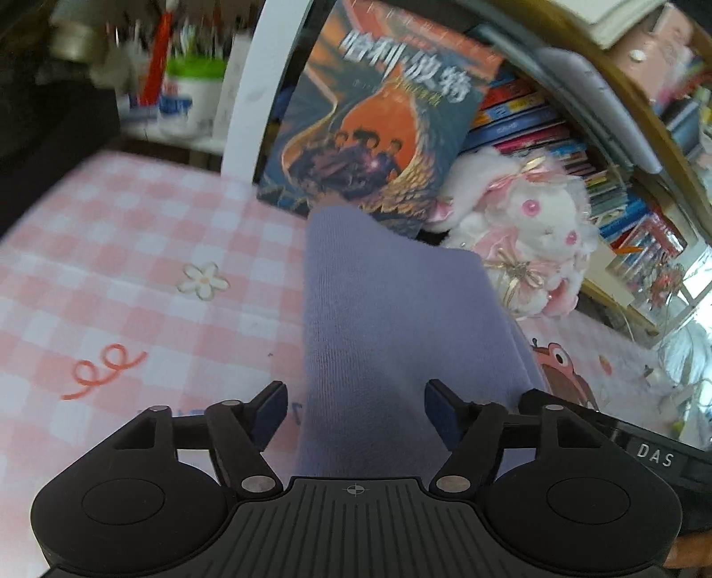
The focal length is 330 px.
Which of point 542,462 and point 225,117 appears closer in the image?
point 542,462

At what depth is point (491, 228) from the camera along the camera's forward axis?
12.73 inches

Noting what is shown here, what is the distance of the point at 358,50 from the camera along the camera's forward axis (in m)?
0.235

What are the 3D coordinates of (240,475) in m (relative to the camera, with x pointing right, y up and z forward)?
(-0.025, -0.037, 0.062)

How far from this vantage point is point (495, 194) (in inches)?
12.05

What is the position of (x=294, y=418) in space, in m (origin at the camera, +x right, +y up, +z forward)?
(-0.039, -0.069, 0.195)

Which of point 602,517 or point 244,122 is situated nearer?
point 602,517

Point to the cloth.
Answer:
(382, 329)

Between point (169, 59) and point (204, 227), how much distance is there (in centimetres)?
25.8

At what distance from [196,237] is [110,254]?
0.255 feet

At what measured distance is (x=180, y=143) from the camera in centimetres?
34.8

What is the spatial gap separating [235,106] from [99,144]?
189mm

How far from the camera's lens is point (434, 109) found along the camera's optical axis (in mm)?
255

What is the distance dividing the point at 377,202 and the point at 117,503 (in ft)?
0.995

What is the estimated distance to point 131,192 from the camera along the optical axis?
259 mm

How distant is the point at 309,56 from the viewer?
0.251m

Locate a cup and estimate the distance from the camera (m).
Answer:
(189, 84), 0.294 m

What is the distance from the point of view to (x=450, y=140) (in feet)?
0.879

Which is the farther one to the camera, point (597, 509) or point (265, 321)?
point (265, 321)
